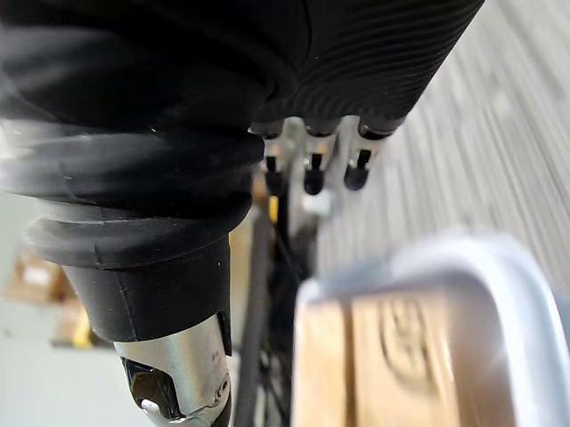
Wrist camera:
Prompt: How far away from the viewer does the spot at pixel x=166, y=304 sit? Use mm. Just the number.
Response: 84

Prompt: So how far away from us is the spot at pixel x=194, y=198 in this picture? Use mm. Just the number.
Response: 68

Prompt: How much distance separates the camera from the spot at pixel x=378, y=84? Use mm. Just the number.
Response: 86

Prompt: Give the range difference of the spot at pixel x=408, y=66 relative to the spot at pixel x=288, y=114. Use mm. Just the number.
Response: -24

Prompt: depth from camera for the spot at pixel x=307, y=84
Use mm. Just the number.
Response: 81

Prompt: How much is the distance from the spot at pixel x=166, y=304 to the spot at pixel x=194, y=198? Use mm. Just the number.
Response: 38

